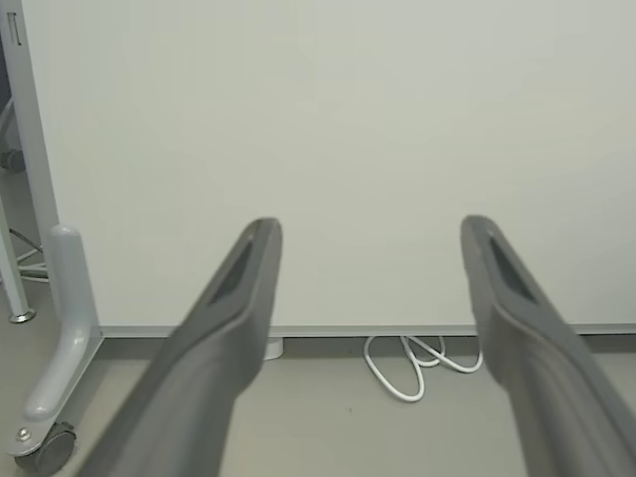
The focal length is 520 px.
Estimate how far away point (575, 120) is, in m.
0.69
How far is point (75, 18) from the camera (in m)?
0.58
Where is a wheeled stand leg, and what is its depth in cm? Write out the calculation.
Location: (41, 440)
Opposite edges: (37, 475), (83, 244)
Apparent size = sqrt((83 - 37)^2 + (475 - 244)^2) = 236 px
Real size: about 28.5 cm
Distance = focal length * real size / apparent size = 520 * 28.5 / 236 = 62.8 cm
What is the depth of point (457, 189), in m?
0.71
